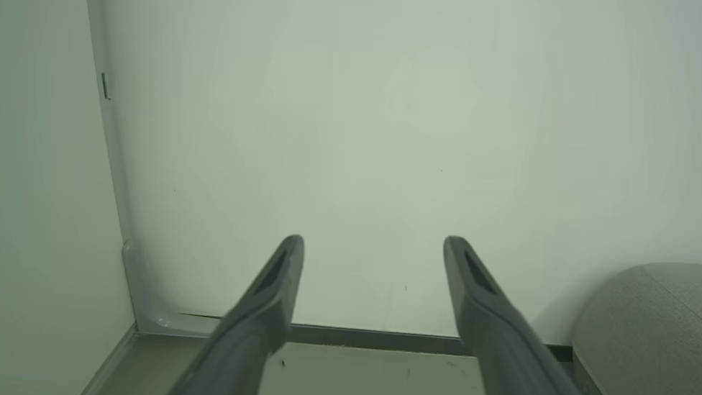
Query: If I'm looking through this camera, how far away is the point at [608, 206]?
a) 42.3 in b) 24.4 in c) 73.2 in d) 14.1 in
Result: b) 24.4 in
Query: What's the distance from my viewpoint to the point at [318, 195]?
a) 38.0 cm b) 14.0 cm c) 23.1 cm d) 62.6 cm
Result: d) 62.6 cm
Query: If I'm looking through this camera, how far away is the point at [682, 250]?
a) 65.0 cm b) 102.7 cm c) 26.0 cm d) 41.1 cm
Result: a) 65.0 cm
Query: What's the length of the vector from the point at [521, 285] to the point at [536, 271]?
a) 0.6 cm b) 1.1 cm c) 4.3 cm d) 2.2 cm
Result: c) 4.3 cm
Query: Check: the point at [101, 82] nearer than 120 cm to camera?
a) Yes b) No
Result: a) Yes
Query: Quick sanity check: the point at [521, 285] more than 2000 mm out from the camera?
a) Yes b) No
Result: b) No
